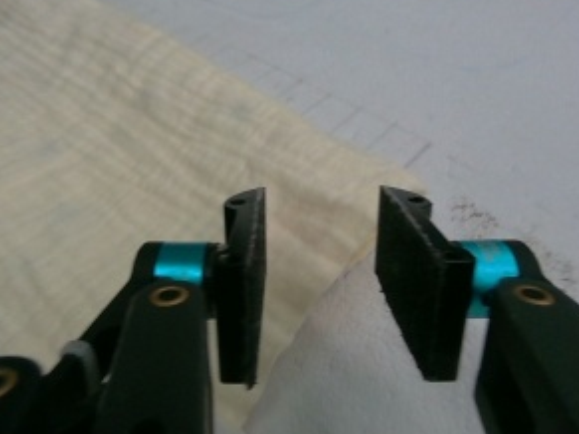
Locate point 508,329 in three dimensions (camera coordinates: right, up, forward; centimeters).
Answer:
(3.2, -1.6, 6.4)

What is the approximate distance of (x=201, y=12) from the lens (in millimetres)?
288

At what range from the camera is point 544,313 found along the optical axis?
63 mm

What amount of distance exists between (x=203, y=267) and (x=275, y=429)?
0.07m

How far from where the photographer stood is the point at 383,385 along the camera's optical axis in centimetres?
13.1

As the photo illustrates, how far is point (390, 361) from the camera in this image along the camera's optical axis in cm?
13.6

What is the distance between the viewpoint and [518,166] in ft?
0.61

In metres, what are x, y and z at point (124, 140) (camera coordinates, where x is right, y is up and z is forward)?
(-0.080, 0.037, 0.207)

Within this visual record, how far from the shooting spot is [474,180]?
181 millimetres

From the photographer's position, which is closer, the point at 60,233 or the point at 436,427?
the point at 436,427

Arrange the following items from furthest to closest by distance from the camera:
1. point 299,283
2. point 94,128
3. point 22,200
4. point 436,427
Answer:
point 94,128
point 22,200
point 299,283
point 436,427

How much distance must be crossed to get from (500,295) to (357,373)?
0.249ft

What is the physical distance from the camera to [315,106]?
8.56 inches

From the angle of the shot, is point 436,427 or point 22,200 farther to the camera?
point 22,200

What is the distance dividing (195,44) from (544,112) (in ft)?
0.64

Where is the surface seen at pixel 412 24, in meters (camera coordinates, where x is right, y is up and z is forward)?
(0.075, 0.117, 0.263)

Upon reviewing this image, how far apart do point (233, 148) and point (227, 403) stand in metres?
0.11

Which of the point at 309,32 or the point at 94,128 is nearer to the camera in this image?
the point at 94,128

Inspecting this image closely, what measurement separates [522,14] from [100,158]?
0.846 ft

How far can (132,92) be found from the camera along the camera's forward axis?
0.738ft

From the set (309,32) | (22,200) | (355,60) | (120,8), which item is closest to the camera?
(22,200)

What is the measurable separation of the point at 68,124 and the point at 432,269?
203mm

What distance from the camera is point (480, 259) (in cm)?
7.7
